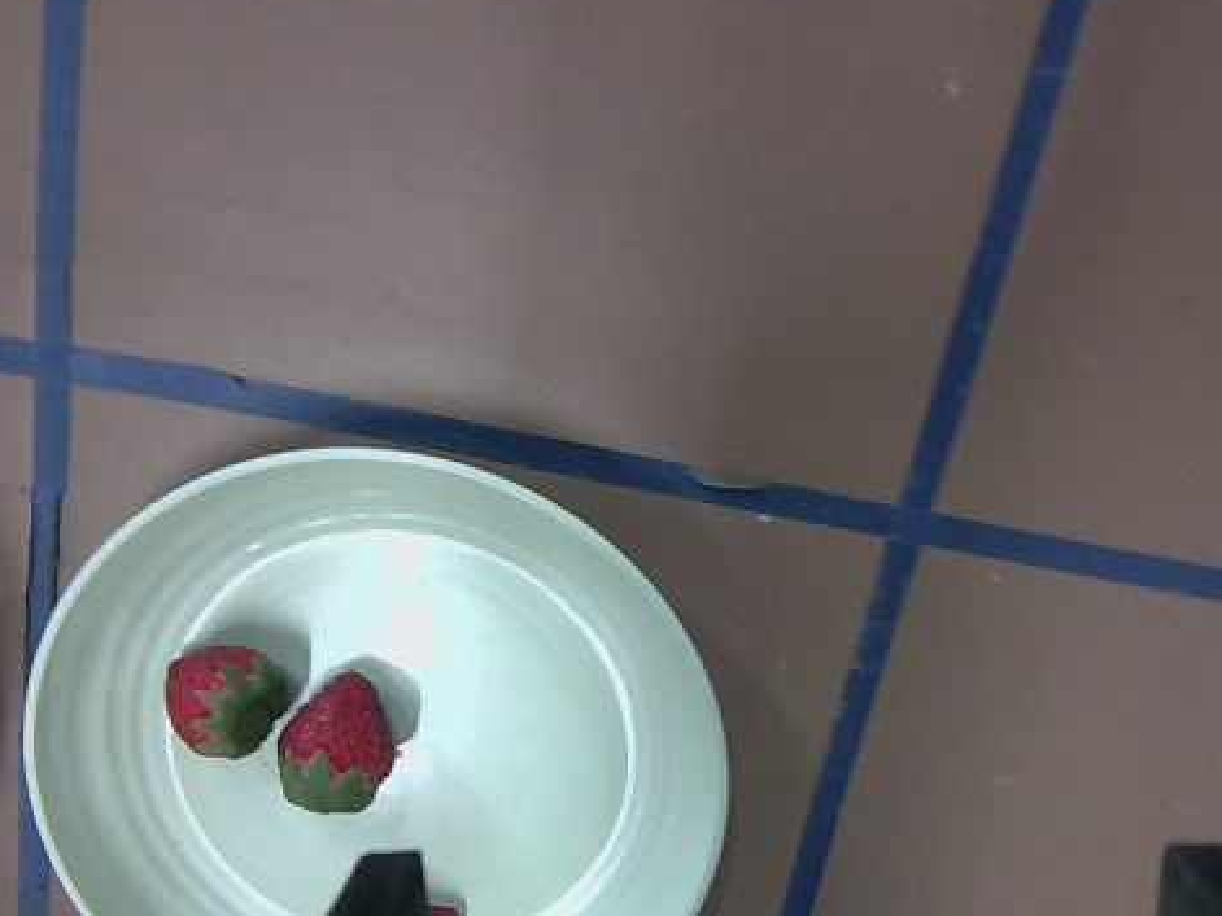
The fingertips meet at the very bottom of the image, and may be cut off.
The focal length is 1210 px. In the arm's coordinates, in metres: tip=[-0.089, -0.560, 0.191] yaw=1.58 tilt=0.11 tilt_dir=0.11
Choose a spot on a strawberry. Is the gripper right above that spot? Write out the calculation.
Strawberry: pixel (224, 691)
Spot straight below the gripper: (750, 513)
Offset right in the picture ≈ -0.142 m
Offset up in the picture ≈ -0.039 m
Picture right, in the arm's axes = (cos(yaw), sin(yaw)) = (cos(1.58), sin(1.58)) = (-0.009, 1.000)
Picture up, in the arm's axes = (-sin(yaw), cos(yaw)) = (-1.000, -0.009)
Move = offset right × picture right + offset up × picture up = -0.142 × (-0.009, 1.000) + (-0.039) × (-1.000, -0.009) = (0.040, -0.142) m
Target = tip + move = (-0.089, -0.560) + (0.040, -0.142) = (-0.049, -0.702) m
Length of the move = √(0.040² + (-0.142)²) = 0.148 m
Lined up (within 0.02 m)? 0.148 ≥ 0.02, so no
